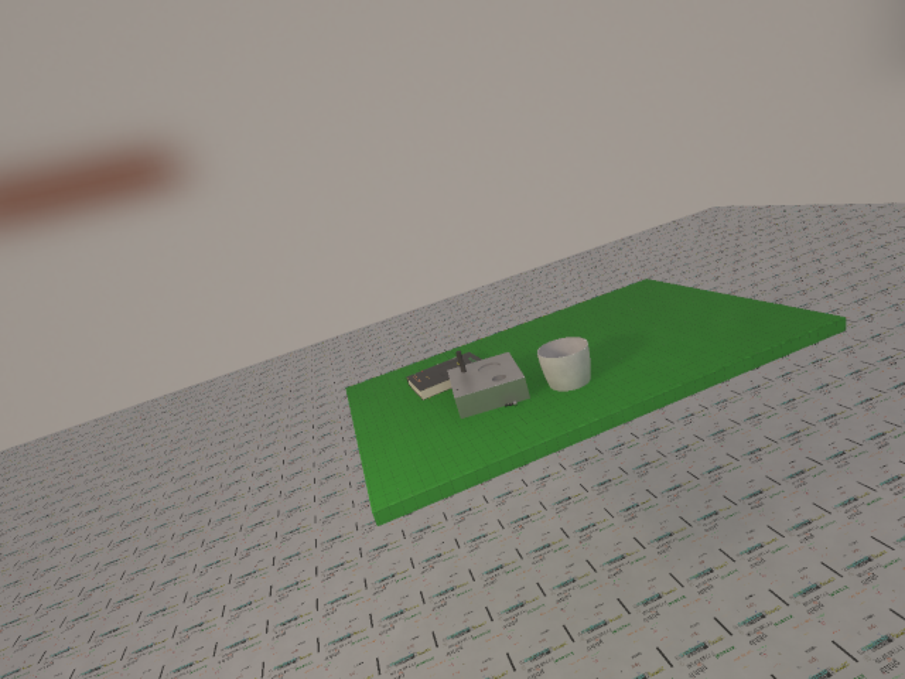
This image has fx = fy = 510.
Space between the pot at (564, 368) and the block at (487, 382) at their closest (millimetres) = 40
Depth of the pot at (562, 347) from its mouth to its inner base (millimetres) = 68
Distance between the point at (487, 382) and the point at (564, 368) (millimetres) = 156
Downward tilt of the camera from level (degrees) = 18
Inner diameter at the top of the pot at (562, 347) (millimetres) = 98
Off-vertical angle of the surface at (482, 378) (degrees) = 87
